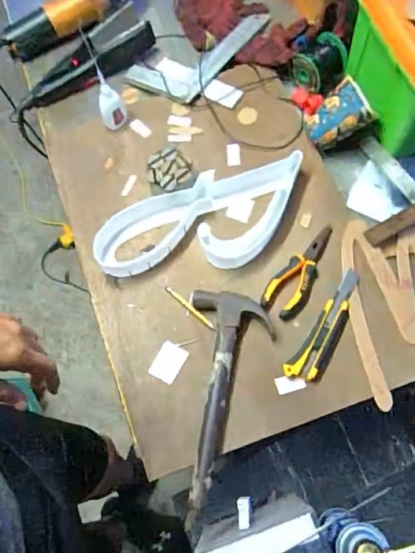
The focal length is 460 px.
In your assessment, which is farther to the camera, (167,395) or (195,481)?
(167,395)

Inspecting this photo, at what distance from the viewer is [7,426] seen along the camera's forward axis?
63.7 centimetres

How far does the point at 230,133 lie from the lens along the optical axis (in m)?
0.798

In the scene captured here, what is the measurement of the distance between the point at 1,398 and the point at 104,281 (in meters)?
0.305

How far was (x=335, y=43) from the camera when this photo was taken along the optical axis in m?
0.793

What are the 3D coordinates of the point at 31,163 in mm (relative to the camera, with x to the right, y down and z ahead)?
(-609, -384, 1603)

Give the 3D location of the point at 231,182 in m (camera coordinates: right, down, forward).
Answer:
(0.035, -0.142, 0.726)

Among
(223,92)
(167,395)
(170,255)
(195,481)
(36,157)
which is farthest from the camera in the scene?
(36,157)

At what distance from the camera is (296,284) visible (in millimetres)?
676

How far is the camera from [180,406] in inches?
24.90

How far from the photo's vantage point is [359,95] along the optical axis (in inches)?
27.88

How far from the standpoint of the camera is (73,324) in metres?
1.471

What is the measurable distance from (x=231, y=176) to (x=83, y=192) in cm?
24.9

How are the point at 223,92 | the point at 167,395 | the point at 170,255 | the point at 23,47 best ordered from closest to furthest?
the point at 167,395, the point at 170,255, the point at 223,92, the point at 23,47

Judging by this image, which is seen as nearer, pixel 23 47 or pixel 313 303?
pixel 313 303

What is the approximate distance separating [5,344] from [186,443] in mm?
306

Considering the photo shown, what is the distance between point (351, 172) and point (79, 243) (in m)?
0.453

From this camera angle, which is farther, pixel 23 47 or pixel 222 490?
pixel 23 47

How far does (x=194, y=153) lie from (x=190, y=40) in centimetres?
27.2

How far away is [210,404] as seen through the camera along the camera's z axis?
61.6 cm

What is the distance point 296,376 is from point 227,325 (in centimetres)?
11.8

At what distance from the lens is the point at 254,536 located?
21.45 inches

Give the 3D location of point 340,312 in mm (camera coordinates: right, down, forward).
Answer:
(188, 54, 658)
